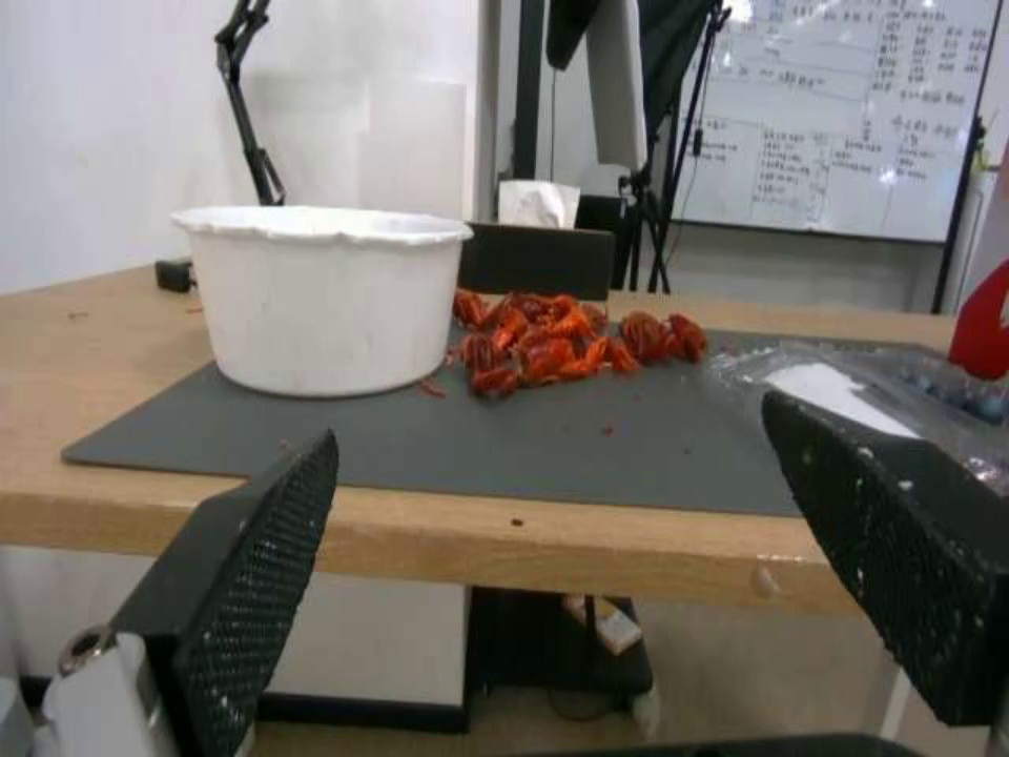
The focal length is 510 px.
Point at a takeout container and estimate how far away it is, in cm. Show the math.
Position in the image: (327, 301)
Opposite edges: (202, 301), (451, 301)
Span in the image = 451 − 202 = 249 px
Real span ≈ 18.0 cm
Distance from the camera = focal length × real span ÷ span in the image = 510 × 18.0 ÷ 249 = 36.9 cm
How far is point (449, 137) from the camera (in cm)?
78.6
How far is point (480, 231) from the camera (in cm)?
74.6
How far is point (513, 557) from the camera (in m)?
0.244
